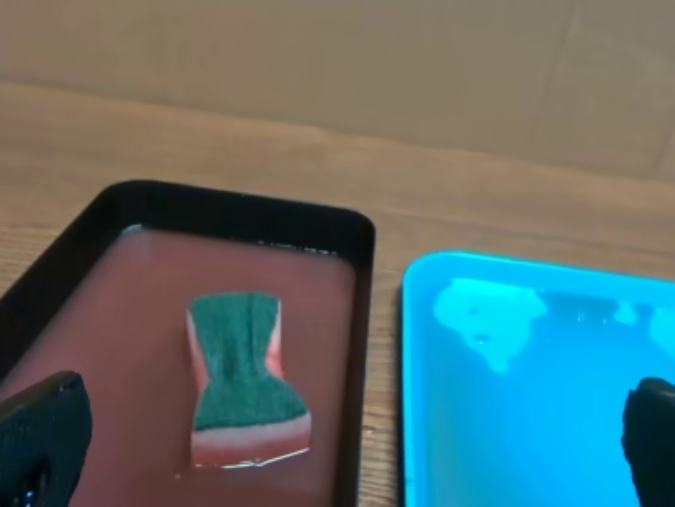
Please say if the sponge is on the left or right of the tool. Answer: Left
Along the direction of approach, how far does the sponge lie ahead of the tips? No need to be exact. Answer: Approx. 4 inches
